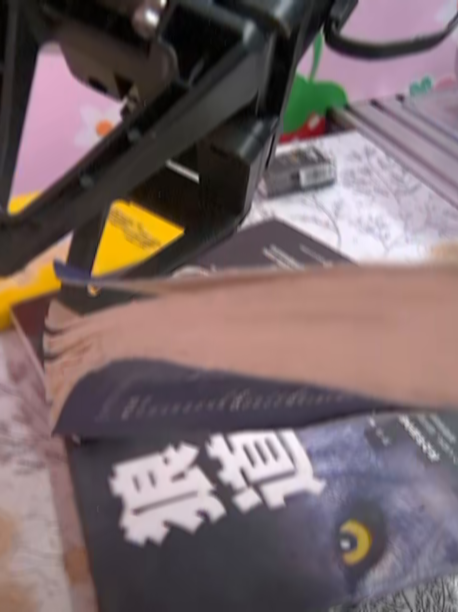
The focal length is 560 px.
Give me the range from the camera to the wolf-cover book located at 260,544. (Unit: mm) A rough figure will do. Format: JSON {"value_mm": 245}
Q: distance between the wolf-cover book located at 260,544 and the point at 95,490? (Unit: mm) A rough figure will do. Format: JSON {"value_mm": 78}
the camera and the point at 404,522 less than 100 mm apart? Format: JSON {"value": false}
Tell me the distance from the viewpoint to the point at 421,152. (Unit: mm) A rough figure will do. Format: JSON {"value_mm": 537}
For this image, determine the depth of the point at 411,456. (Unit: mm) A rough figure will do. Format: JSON {"value_mm": 282}
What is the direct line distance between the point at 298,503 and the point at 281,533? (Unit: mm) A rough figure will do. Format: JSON {"value_mm": 17}
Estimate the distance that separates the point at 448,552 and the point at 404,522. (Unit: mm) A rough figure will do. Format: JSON {"value_mm": 19}
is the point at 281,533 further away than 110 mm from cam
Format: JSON {"value": true}
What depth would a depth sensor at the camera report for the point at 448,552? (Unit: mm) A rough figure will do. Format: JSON {"value_mm": 247}
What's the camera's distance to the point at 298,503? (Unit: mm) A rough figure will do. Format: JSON {"value_mm": 260}
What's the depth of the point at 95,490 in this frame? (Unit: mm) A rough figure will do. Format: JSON {"value_mm": 265}
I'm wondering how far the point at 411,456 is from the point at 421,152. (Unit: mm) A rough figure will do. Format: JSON {"value_mm": 340}
